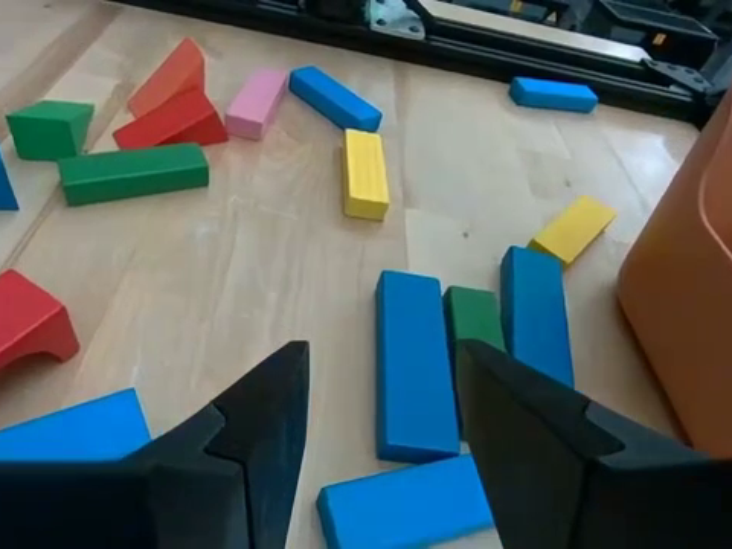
The green block @ <122, 174> — how wide is it in reality? -> About 2.5 cm
How long is the green block @ <122, 174> physically? -> About 7.2 cm
How far away from the viewer does the green block @ <122, 174> sit? -> About 25.5 cm
Checking: how far is the green block @ <122, 174> from the long blue block @ <417, 505>? -> About 20.9 cm
I want to know how far the long blue block @ <417, 505> is from the camera. -> About 17.1 cm
